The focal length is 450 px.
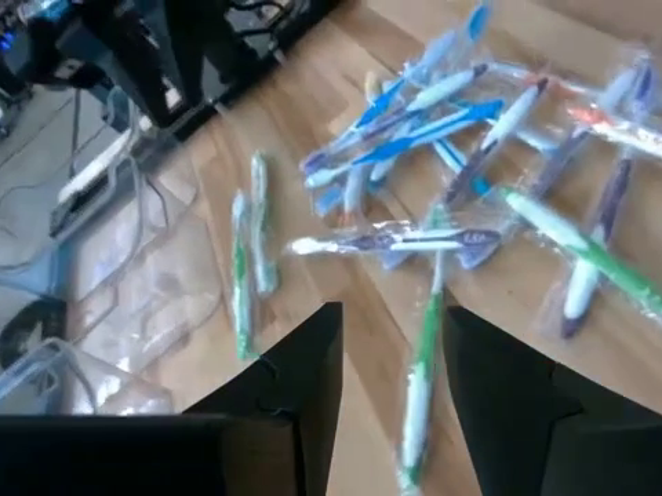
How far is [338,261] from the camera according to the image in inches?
14.81

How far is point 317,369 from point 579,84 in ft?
1.117

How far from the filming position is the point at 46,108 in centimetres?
467.4

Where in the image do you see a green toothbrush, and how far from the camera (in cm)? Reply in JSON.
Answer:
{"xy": [426, 361], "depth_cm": 28.1}

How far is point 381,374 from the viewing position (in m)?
0.302

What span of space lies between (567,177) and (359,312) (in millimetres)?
174

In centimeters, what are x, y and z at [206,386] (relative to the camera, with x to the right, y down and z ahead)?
(-10.7, 11.9, 39.0)

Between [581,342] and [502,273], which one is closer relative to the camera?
[581,342]

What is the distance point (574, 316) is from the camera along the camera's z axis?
0.802 feet

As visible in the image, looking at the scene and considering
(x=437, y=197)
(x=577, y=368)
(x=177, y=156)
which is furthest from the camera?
(x=177, y=156)

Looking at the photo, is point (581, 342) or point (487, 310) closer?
point (581, 342)

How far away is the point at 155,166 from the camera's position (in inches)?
25.67

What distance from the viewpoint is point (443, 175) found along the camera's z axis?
0.356 meters

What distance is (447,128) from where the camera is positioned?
354 mm

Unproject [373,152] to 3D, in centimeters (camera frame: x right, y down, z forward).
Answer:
(3.7, -8.2, 38.2)

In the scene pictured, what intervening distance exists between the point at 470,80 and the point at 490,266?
16.1 cm

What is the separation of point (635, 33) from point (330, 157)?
10.25 inches

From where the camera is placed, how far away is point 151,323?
0.482 m
